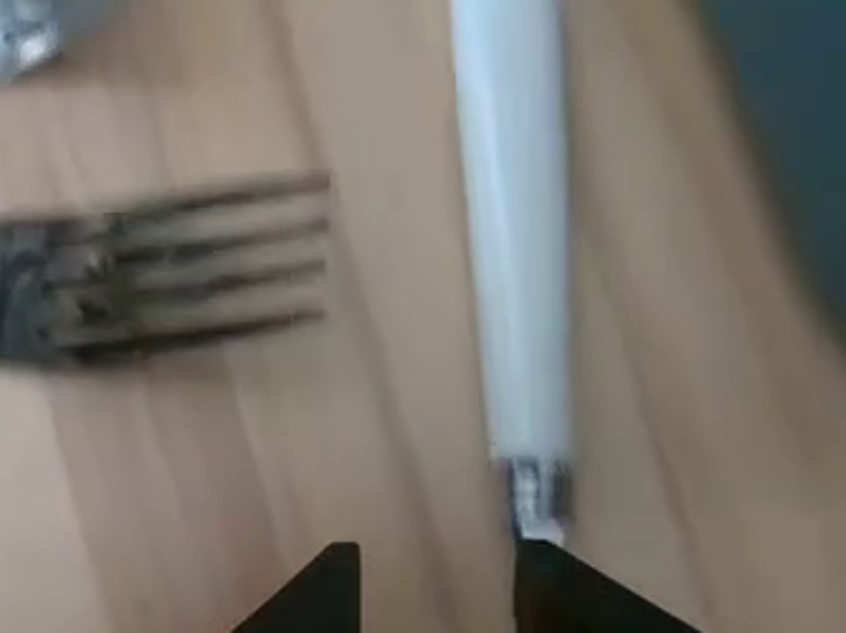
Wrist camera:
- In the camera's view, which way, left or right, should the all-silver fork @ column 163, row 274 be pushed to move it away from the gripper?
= left
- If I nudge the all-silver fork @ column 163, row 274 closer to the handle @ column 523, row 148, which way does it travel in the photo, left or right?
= right
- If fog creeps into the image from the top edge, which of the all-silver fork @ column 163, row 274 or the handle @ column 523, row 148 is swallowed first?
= the handle
